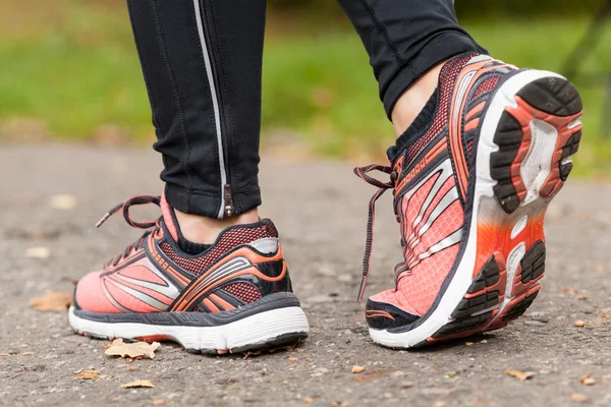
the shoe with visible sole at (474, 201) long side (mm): 260
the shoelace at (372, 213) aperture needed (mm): 6
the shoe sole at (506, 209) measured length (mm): 243
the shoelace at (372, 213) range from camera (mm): 1113
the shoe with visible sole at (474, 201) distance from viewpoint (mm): 997
